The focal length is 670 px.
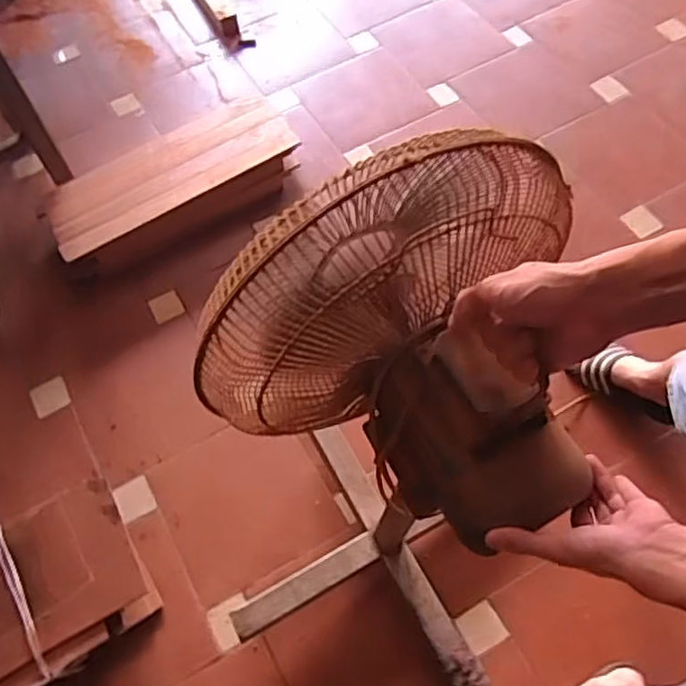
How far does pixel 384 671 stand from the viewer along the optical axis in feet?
3.684

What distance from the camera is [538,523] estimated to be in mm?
587

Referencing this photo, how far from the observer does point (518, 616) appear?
3.801ft

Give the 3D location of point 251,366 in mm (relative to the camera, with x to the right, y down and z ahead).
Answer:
(-100, 25, 734)

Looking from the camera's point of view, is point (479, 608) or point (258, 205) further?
point (258, 205)

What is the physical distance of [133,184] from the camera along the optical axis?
1.499m

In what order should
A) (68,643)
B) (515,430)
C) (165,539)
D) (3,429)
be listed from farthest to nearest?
(3,429), (165,539), (68,643), (515,430)

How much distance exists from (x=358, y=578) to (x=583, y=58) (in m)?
1.472

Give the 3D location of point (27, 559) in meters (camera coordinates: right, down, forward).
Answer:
(-0.547, 0.375, 1.170)

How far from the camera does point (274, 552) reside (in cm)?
125.2

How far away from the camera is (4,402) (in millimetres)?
1435

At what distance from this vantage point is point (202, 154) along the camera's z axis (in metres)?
1.547

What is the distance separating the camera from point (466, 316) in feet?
1.741

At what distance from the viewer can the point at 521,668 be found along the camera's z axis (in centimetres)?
112.6

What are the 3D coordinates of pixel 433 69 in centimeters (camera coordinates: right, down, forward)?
(23.9, -72.5, 177.8)

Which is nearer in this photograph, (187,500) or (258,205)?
(187,500)

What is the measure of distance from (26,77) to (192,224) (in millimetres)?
691

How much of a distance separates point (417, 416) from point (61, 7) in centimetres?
188.6

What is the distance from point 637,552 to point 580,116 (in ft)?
4.671

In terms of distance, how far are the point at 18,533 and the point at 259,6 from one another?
153.8 cm

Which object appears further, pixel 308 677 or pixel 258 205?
pixel 258 205

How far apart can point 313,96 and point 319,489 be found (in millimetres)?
1057

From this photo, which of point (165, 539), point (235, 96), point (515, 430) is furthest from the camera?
point (235, 96)
